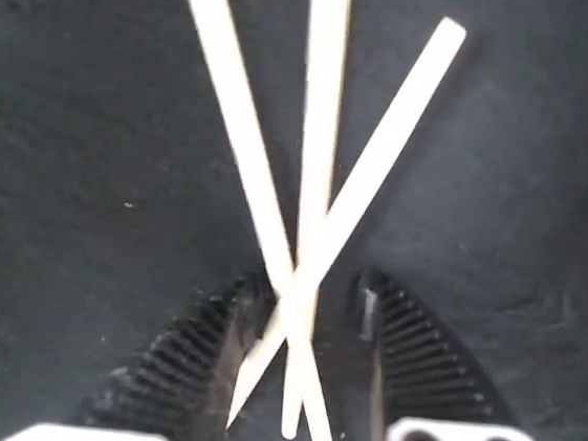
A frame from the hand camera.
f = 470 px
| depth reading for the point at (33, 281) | 12.8 cm |
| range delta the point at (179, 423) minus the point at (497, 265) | -3.6 cm |
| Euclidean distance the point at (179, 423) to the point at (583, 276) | 10.2 cm |
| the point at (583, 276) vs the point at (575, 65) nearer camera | the point at (575, 65) |
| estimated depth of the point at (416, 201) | 11.2 cm |
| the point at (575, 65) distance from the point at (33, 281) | 13.9 cm |
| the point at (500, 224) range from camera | 11.4 cm |
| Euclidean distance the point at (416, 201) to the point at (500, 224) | 2.1 cm |
